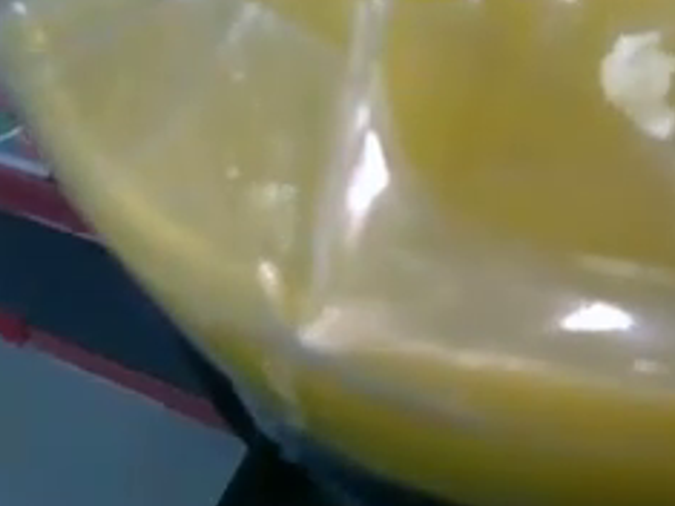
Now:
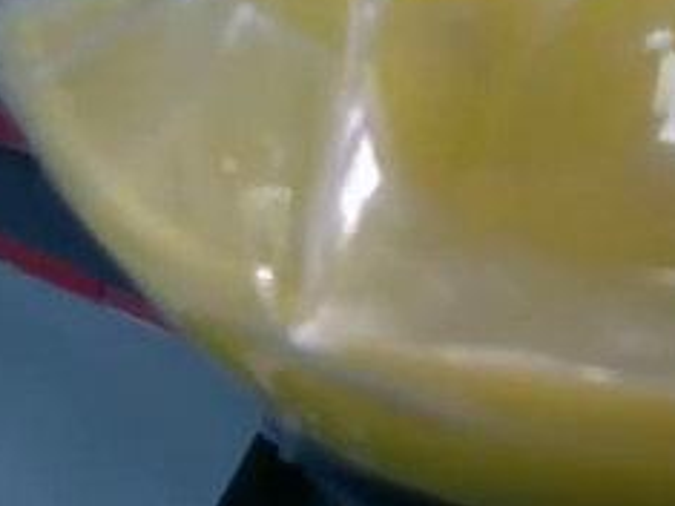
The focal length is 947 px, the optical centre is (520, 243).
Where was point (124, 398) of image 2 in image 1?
[46, 449]
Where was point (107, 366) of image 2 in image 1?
[29, 415]
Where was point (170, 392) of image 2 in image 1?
[95, 441]
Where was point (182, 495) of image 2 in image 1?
out of view
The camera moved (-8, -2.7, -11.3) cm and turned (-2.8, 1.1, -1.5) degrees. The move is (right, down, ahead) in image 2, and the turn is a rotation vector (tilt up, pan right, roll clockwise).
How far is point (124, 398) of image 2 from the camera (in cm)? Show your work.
In image 1: (46, 449)
Lens distortion: small
With the camera's turn undone = (46, 449) rotated by (2.8, -1.1, 1.5) degrees = (23, 390)
Shift in x = 23 - 124 = -101 px
Pixels from centre = 23 - 520 = -497 px
Depth = (focal length * move right - pixels from centre * move ahead) / shift = (947 * (-8) - (-497) * (-11.3)) / (-101) = (-7576 - 5616.1) / (-101) = -13192.1 / (-101) = 130.6 cm
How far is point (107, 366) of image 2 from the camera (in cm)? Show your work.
In image 1: (29, 415)
Lens distortion: small
With the camera's turn undone = (29, 415) rotated by (2.8, -1.1, 1.5) degrees = (6, 356)
Shift in x = 6 - 107 = -101 px
Pixels from centre = 6 - 520 = -514 px
Depth = (focal length * move right - pixels from centre * move ahead) / shift = (947 * (-8) - (-514) * (-11.3)) / (-101) = (-7576 - 5808.2) / (-101) = -13384.2 / (-101) = 132.5 cm
